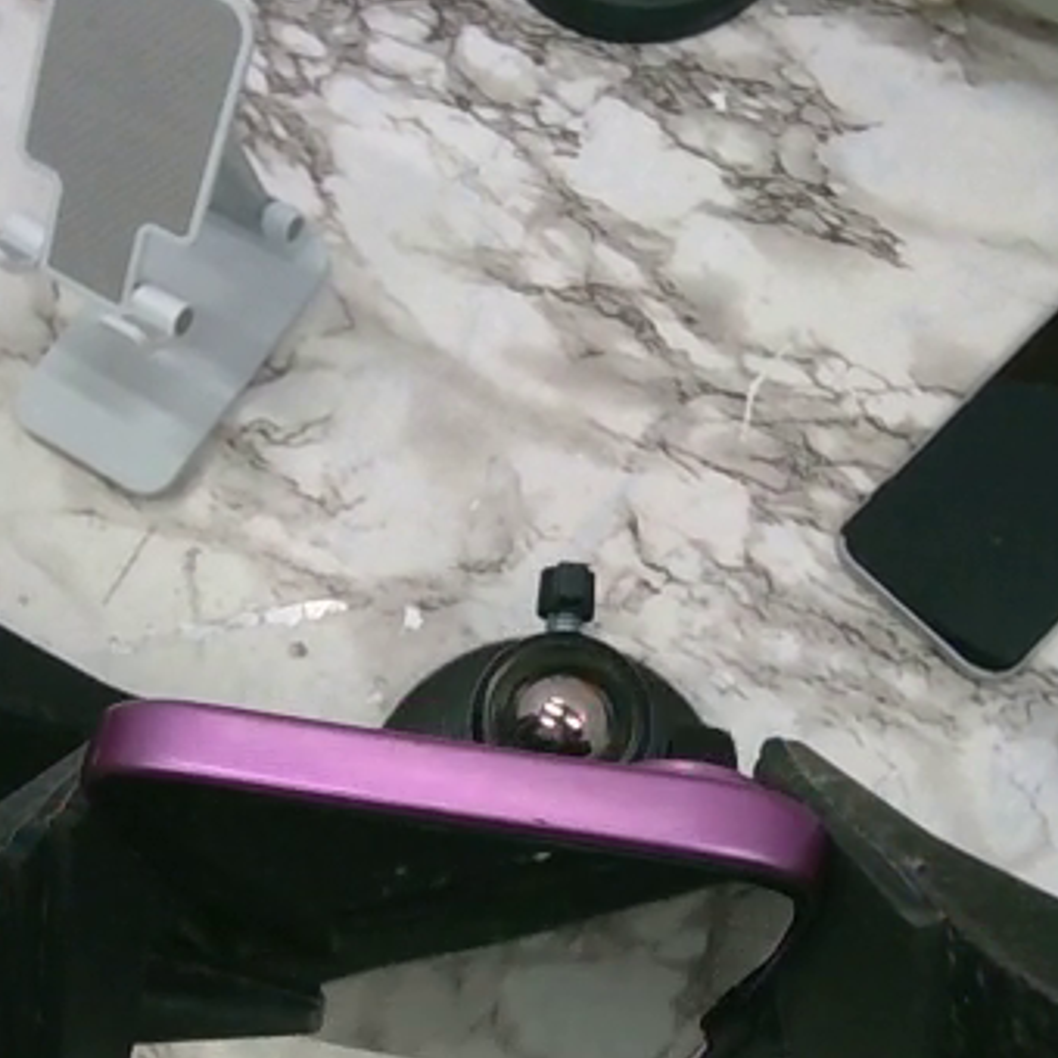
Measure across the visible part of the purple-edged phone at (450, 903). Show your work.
True size ≈ 6.6 cm
Edges: (153, 868), (780, 943)
Size in the image = sqrt((780 - 153)^2 + (943 - 868)^2) = 631 px
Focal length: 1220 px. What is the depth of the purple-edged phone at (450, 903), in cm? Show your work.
Depth = focal length * true size / size in the image = 1220 * 6.6 / 631 = 12.8 cm
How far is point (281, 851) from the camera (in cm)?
11.4
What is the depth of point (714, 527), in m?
0.400
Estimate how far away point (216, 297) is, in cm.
41.8
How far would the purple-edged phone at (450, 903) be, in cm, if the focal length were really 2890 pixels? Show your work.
Depth = focal length * true size / size in the image = 2890 * 6.6 / 631 = 30.2 cm
